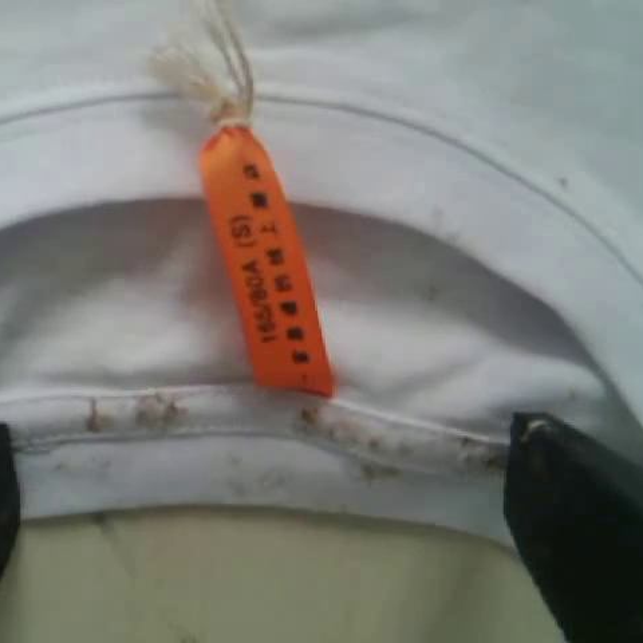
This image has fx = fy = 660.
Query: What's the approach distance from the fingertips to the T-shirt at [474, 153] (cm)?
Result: 2.5 centimetres
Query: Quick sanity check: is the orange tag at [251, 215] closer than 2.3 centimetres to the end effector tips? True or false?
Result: false
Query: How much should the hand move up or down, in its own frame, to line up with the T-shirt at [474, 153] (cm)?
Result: up: 5.3 centimetres
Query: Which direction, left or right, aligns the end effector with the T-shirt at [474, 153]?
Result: right
